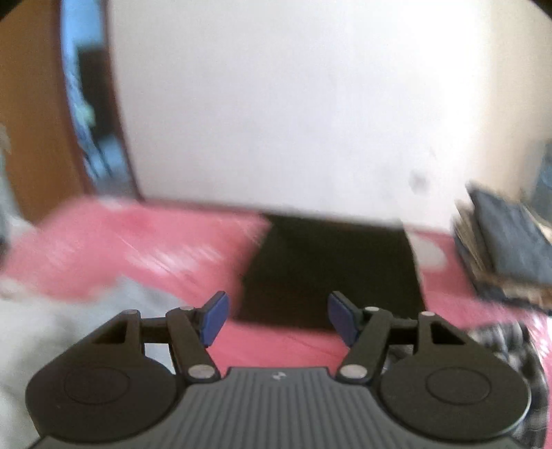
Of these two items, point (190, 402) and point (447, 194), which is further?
point (447, 194)

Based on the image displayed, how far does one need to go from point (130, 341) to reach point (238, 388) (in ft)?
0.132

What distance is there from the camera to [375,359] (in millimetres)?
64

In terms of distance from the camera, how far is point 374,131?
1089 millimetres

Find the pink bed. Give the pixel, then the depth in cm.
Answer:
(283, 342), 32.9 cm

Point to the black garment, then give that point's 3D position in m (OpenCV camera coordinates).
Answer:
(331, 269), at (0.090, 0.054, 0.399)

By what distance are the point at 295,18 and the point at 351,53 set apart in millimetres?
307

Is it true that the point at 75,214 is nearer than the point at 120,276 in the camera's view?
No

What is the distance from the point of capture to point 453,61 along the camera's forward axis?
743mm

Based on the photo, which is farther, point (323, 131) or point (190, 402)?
point (323, 131)

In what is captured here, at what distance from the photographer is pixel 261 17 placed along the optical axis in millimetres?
892

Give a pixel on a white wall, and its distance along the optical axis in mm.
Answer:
[276, 104], 1149 mm

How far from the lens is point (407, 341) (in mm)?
80

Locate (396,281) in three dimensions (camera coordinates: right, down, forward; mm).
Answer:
(196, 73, 378)

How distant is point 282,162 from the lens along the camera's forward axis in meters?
1.322

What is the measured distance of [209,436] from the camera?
3.9cm

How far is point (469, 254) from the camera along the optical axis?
369 millimetres

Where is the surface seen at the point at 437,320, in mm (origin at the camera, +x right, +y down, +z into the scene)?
(61, 32, 78)

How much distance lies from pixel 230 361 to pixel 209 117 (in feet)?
4.303

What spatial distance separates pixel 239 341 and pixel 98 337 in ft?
0.939
